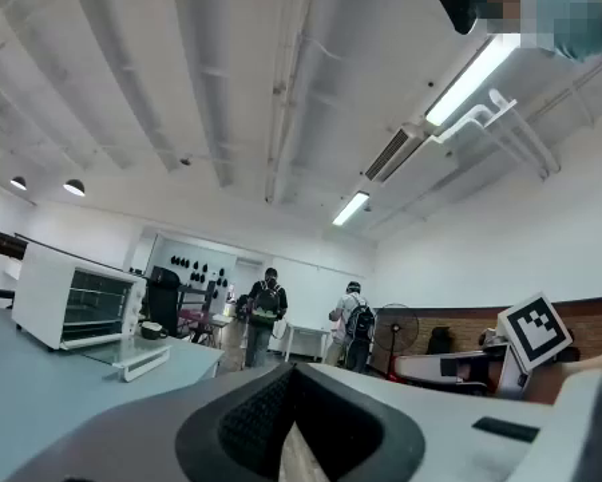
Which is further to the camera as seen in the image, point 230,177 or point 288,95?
point 230,177

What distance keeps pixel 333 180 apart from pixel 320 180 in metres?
0.26

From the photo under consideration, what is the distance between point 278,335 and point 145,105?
16.601 feet

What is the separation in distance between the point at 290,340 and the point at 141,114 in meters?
5.12

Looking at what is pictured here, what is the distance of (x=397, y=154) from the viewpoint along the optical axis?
218.1cm

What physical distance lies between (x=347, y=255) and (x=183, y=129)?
4445 millimetres

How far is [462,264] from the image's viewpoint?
2602 millimetres

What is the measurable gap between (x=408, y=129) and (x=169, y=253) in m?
6.42

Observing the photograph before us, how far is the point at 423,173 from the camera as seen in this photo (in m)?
2.38

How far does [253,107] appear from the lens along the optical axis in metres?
2.77

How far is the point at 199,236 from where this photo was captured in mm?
4487

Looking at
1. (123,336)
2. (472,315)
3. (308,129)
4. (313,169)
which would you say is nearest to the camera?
(123,336)

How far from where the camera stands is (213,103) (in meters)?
2.76

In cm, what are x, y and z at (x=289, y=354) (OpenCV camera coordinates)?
(-21.9, 229.9, 373.4)

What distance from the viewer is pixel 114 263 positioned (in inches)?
149.01

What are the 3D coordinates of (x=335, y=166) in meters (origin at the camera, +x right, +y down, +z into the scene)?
(0.600, -1.313, 3.505)

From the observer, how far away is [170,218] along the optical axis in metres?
4.40

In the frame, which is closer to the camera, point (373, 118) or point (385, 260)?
point (373, 118)

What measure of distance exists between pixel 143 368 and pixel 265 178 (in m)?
4.28

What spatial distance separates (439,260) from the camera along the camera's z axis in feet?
10.08

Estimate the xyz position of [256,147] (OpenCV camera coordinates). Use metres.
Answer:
(-0.800, -1.715, 3.549)

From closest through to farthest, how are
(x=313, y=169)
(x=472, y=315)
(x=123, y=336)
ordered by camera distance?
(x=123, y=336) → (x=472, y=315) → (x=313, y=169)

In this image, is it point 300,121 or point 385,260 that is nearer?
point 300,121
